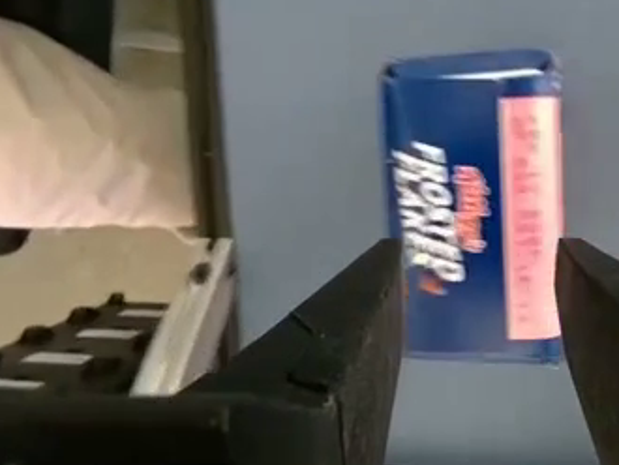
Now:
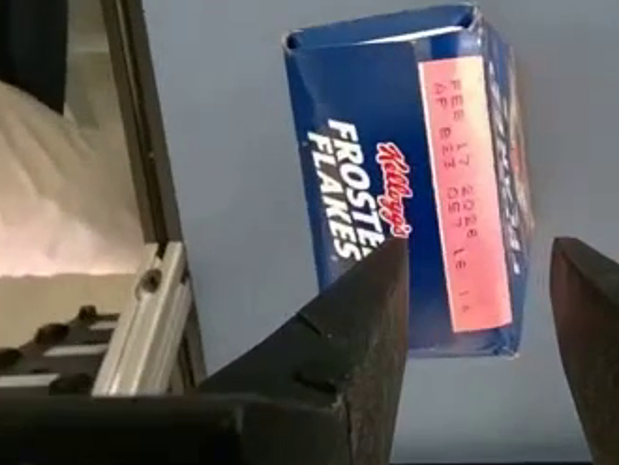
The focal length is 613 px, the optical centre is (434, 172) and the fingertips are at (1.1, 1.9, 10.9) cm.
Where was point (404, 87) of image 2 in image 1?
[485, 118]
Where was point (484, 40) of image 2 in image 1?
[557, 82]
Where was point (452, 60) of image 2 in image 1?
[532, 99]
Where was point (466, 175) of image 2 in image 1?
[535, 201]
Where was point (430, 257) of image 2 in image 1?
[495, 271]
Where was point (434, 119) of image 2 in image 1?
[509, 149]
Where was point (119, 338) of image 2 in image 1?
[166, 324]
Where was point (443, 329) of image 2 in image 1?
[498, 336]
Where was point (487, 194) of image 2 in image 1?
[551, 219]
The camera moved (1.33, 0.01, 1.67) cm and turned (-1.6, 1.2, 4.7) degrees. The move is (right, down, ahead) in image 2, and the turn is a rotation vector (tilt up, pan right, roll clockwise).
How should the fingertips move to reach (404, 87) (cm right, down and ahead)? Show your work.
Same point in image 1: (485, 118)
Lens distortion: small
Without the rotation = (485, 118) rotated by (1.6, -1.2, -4.7) degrees = (467, 97)
Shift in x = 467 - 404 = 63 px
Pixels from centre = 467 - 434 = 33 px
Depth = (focal length * move right - pixels from centre * move ahead) / shift = (613 * 1.33 - 33 * 1.67) / 63 = (815.29 - 55.11) / 63 = 760.18 / 63 = 12.1 cm
Right of the camera = (x - centre x) * depth / focal length = (404 - 434) * 12.1 / 613 = -0.6 cm
Down from the camera = (y - centre y) * depth / focal length = (87 - 172) * 12.1 / 613 = -1.7 cm
Offset = (right, down, depth) - fingertips = (-0.6, -1.7, 12.1) - (1.1, 1.9, 10.9) = (-1.7, -3.6, 1.2) cm
Would the fingertips close on that exact spot? no
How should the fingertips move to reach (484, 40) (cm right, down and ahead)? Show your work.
Same point in image 1: (557, 82)
Lens distortion: small
Without the rotation = (557, 82) rotated by (1.6, -1.2, -4.7) degrees = (536, 56)
Shift in x = 536 - 484 = 52 px
Pixels from centre = 536 - 434 = 102 px
Depth = (focal length * move right - pixels from centre * move ahead) / shift = (613 * 1.33 - 102 * 1.67) / 52 = (815.29 - 170.34) / 52 = 644.95 / 52 = 12.4 cm
Right of the camera = (x - centre x) * depth / focal length = (484 - 434) * 12.4 / 613 = 1.0 cm
Down from the camera = (y - centre y) * depth / focal length = (40 - 172) * 12.4 / 613 = -2.7 cm
Offset = (right, down, depth) - fingertips = (1.0, -2.7, 12.4) - (1.1, 1.9, 10.9) = (-0.1, -4.6, 1.5) cm
Would the fingertips close on that exact spot? no
